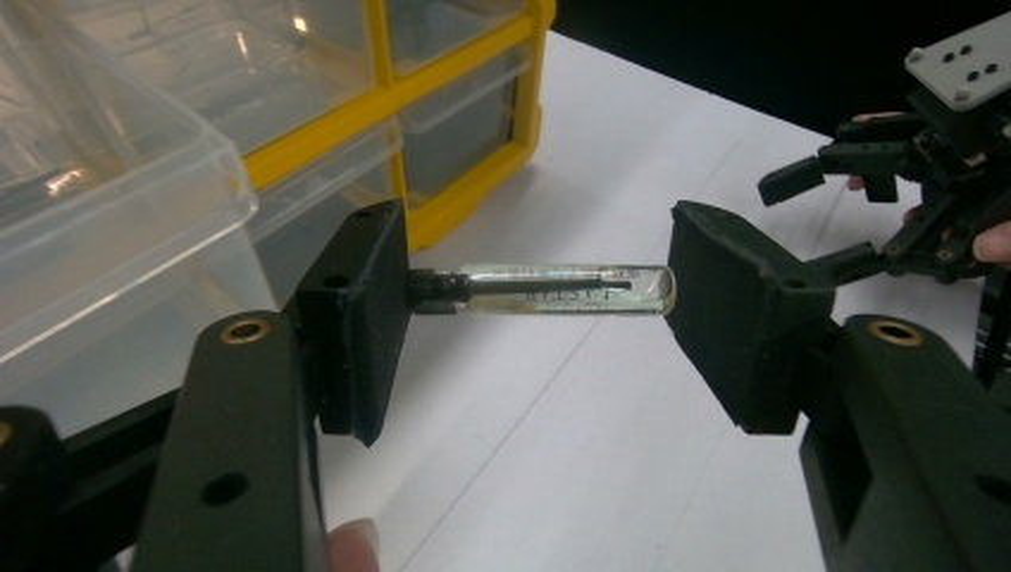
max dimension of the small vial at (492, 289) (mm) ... 44
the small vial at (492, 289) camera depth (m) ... 0.092
